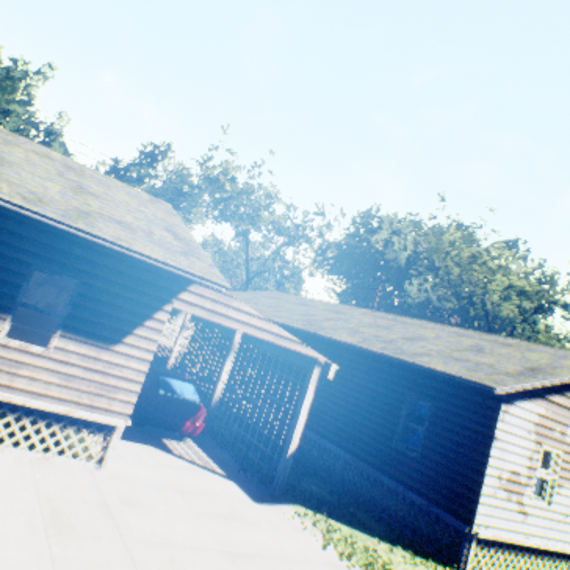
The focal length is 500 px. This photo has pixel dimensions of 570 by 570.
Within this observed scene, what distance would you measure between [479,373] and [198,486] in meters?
7.73

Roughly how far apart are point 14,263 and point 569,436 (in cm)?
1551

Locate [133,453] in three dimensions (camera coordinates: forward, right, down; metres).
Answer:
(13.02, -3.81, 4.10)

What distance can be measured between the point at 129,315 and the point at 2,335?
8.14 feet

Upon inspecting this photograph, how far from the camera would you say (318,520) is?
525 inches

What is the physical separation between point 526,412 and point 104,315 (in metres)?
11.4

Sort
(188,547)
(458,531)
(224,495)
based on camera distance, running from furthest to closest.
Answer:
(458,531), (224,495), (188,547)

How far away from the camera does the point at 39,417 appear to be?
34.1 feet

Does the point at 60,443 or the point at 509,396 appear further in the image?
the point at 509,396

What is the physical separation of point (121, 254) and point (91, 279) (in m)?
0.81

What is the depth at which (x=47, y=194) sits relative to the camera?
9907 mm

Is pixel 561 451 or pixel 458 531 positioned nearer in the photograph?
pixel 458 531

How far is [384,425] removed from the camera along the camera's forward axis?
1680 cm

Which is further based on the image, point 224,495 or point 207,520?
point 224,495

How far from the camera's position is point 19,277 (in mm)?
9785

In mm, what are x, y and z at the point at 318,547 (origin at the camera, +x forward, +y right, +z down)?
(11639, 676, 5493)

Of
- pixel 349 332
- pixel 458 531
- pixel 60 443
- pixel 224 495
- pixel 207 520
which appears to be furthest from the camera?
pixel 349 332

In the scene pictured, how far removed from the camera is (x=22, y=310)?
1883cm

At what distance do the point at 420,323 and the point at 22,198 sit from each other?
1773 cm

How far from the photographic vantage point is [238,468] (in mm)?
15112

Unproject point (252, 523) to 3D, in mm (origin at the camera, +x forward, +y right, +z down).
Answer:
(11493, -727, 4996)

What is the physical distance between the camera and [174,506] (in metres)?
10.8

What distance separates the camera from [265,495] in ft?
45.1
